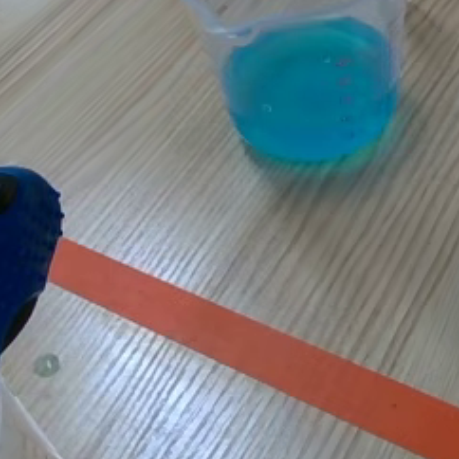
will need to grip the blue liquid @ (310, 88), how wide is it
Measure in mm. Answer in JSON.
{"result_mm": 68}
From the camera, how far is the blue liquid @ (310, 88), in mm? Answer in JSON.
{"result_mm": 285}
